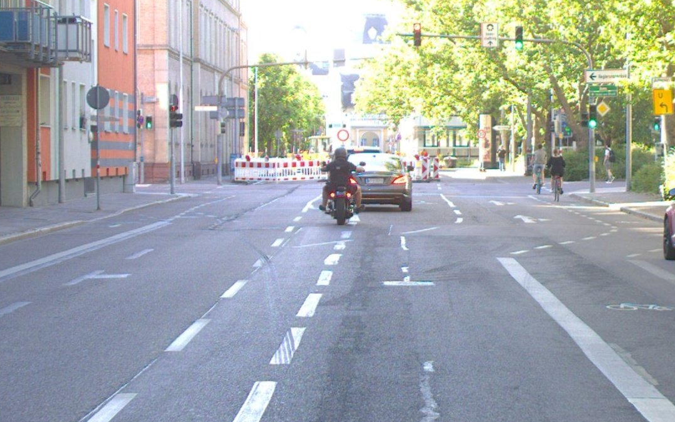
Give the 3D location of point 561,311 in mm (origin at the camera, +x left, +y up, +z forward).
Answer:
(-2179, -973, 20771)

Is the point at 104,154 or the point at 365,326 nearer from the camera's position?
the point at 365,326

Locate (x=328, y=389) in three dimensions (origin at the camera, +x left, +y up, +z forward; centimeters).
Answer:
(5, -115, 1394)

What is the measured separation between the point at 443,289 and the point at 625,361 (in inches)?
318

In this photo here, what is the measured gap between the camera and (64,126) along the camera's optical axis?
55.5m

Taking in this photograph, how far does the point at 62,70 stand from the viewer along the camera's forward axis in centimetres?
5659

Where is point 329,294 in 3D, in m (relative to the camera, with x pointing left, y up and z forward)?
(0.08, -0.90, 23.11)

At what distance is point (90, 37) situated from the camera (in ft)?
183

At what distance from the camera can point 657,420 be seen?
1255 cm

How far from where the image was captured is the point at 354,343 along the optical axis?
1747 cm

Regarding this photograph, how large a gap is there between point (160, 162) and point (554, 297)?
2170 inches

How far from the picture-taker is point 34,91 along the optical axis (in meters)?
54.6

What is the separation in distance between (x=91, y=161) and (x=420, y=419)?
163 feet

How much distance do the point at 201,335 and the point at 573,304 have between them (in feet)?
16.8

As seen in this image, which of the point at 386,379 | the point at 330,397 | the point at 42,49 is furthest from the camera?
the point at 42,49

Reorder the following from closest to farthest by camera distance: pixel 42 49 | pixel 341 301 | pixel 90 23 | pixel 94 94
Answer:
1. pixel 341 301
2. pixel 42 49
3. pixel 90 23
4. pixel 94 94

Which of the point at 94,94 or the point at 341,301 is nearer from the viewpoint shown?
the point at 341,301

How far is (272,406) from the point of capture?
13090 mm

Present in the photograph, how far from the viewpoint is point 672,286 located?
83.1ft

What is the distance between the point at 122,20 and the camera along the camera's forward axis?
6868 centimetres

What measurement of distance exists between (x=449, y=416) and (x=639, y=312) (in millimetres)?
8779

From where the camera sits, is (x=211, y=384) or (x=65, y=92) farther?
(x=65, y=92)

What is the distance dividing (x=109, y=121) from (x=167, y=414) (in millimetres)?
53159
